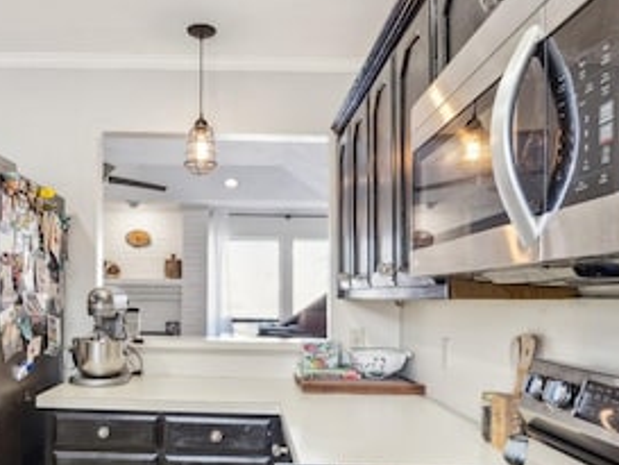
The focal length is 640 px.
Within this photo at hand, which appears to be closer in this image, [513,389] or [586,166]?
[586,166]

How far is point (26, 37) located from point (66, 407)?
1631 millimetres

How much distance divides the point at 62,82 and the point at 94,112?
20 centimetres

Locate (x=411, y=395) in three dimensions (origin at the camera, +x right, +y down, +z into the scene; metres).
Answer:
(0.40, 0.67, 2.56)

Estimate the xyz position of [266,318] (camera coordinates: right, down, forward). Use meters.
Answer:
(-0.52, 1.03, 7.36)

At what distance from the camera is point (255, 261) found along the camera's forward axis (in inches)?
290

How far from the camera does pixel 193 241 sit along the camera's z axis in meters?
7.17

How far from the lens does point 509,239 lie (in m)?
0.94

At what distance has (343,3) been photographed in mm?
2584

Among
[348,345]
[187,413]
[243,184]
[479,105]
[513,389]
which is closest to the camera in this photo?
[479,105]

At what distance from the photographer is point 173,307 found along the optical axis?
7058 mm

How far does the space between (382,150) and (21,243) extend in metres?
1.34

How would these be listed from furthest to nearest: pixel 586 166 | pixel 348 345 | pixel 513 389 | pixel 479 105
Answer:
pixel 348 345 > pixel 513 389 > pixel 479 105 > pixel 586 166

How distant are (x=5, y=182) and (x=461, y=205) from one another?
5.44 ft

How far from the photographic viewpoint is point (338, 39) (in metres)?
2.91

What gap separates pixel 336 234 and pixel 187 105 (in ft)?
3.06

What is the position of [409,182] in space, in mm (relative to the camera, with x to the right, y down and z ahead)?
(237, -111, 1639)

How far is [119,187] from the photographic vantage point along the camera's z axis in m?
6.63

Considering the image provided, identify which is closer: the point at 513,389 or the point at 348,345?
the point at 513,389

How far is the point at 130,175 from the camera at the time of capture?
6.49 meters

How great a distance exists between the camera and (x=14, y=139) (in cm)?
294

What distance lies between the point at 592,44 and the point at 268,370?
238 cm

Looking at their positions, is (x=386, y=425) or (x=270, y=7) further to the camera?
(x=270, y=7)
